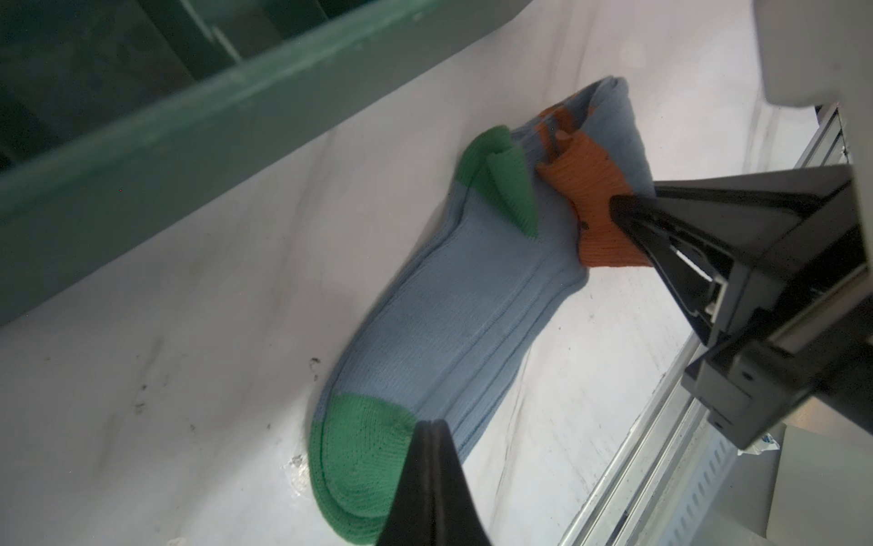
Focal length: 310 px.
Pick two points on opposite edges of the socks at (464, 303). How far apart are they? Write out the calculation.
True size ≈ 20.3 cm
Edges: (309, 467), (635, 123)
Apparent size = √((635 − 309)² + (467 − 123)²) = 474 px
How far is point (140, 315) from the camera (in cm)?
10.9
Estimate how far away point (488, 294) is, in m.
0.163
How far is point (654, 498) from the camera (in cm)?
24.1
